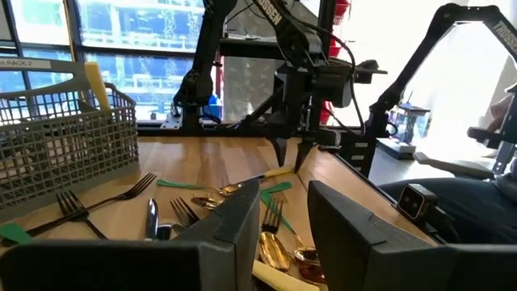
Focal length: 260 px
### If someone slid the basket at pixel <69, 146> over to the knife at pixel <151, 221>, would it travel up or down in the frame?
down

### Compared with the basket at pixel <69, 146>, is the fork at pixel <70, 205> down or up in the picture?
down

### Toward which side of the frame must the fork at pixel <70, 205> be moved to get to the knife at pixel <151, 221>? Say left or right.
right

### Looking at this image, if the gripper moves 200 mm forward, will the fingertips stop short of the basket at pixel <69, 146>? Yes or no?
yes

### Left or right: which lateral move takes the gripper toward the basket at pixel <69, 146>?
left

### Would a 500 mm forward shift leave the gripper's fingertips short of the fork at pixel <70, 205>? Yes or no?
no

